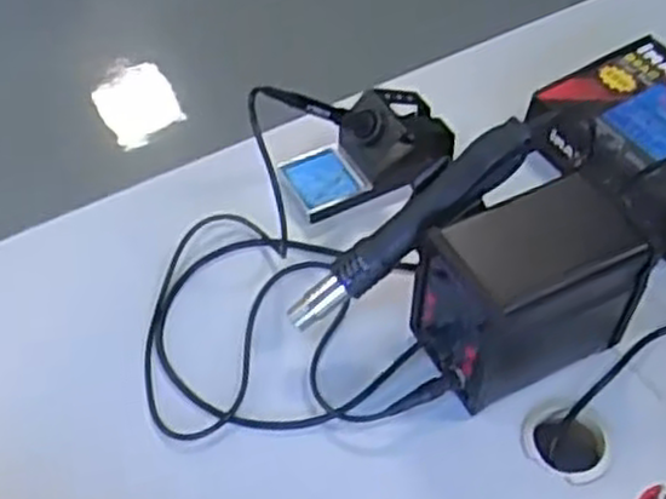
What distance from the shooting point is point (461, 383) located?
28.50 inches

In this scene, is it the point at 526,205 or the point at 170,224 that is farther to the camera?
the point at 170,224

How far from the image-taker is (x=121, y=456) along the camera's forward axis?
27.87 inches

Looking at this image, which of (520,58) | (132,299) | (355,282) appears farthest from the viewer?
(520,58)

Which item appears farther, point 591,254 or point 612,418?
point 612,418

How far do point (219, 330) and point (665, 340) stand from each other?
1.223 ft

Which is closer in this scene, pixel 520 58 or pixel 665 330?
pixel 665 330

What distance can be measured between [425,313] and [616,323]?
15.2 centimetres

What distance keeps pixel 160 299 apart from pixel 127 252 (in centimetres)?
6.4

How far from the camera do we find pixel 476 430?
721 millimetres

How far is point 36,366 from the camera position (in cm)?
76.4

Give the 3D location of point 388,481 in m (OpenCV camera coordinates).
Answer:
(0.041, 0.172, 0.683)

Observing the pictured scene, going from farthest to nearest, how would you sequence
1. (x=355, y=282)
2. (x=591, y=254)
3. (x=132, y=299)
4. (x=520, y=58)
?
(x=520, y=58) → (x=132, y=299) → (x=355, y=282) → (x=591, y=254)

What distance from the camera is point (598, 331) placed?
73.2 centimetres

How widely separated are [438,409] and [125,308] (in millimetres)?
281

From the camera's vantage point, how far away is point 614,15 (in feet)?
3.349

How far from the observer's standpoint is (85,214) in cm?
85.5

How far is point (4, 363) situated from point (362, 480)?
318mm

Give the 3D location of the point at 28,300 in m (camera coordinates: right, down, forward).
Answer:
(-0.267, 0.045, 0.803)

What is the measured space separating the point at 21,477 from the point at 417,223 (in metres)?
0.359

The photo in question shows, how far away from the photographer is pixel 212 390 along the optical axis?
74.2 cm

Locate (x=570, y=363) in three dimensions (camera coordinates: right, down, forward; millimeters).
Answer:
(195, 94, 757)

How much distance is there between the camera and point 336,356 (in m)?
0.768
